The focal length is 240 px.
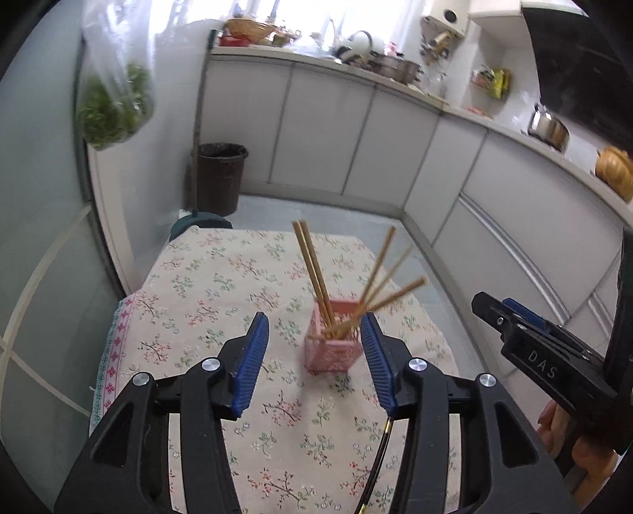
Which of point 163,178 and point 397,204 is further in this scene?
point 397,204

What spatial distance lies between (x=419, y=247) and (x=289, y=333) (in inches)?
43.22

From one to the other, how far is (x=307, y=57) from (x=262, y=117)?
0.362 m

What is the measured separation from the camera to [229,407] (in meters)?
0.063

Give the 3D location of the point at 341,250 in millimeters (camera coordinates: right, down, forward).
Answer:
(61, -21, 597)

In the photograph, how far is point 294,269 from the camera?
1.673 ft

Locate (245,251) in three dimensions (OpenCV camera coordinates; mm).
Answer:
(-153, -16, 510)

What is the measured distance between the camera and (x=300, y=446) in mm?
254

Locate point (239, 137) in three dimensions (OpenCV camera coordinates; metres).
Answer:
(-0.373, -0.591, 1.043)

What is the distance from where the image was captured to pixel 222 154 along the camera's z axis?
103.1 cm

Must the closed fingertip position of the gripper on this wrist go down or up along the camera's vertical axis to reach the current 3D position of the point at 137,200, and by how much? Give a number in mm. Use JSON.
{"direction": "up", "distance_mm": 208}

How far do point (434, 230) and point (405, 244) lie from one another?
192 mm

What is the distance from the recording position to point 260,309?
41.1 centimetres

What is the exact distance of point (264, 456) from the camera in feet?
0.762

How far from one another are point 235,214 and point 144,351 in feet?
2.960

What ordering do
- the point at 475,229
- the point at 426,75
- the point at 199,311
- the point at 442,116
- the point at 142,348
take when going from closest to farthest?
the point at 142,348
the point at 199,311
the point at 475,229
the point at 442,116
the point at 426,75

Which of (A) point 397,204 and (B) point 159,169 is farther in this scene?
(A) point 397,204

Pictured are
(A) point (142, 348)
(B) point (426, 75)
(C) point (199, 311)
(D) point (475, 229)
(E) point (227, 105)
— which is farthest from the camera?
(B) point (426, 75)

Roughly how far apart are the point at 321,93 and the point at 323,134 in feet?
0.708

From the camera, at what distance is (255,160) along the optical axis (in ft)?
3.736

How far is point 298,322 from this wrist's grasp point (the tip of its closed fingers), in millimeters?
297

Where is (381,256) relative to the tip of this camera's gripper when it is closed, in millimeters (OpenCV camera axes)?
(93, -38, 212)

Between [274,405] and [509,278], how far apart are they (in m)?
0.837

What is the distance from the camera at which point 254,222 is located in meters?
1.095

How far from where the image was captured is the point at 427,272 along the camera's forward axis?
1112mm

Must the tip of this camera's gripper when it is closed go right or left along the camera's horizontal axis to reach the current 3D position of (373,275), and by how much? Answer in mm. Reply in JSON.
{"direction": "right", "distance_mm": 82}
